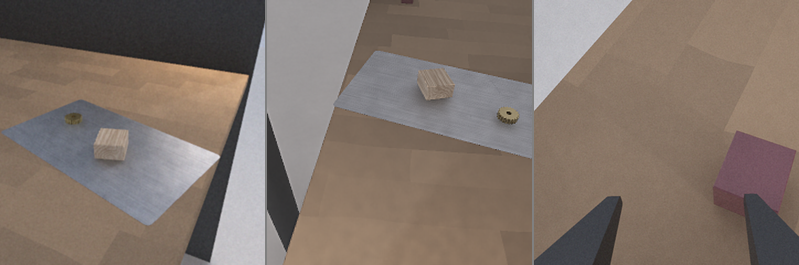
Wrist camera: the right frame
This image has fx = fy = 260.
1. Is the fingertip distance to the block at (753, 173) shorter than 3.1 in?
Yep
